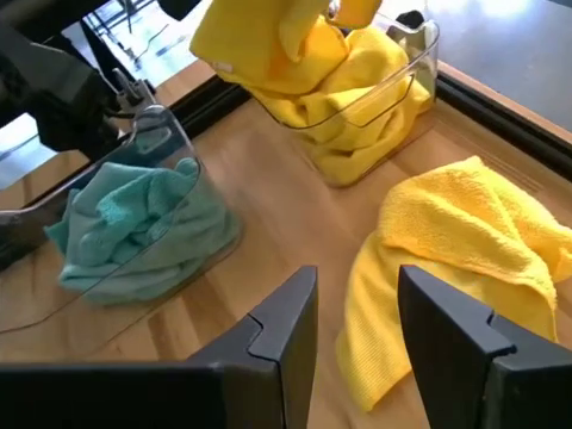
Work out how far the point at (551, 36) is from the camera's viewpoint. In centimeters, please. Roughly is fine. 151 cm
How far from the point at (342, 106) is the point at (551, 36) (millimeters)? 1713 mm
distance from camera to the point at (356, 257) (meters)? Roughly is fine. 0.34 m
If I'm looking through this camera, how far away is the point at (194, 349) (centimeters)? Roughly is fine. 38 cm
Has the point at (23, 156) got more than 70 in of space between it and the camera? Yes
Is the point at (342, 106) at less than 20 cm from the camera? No
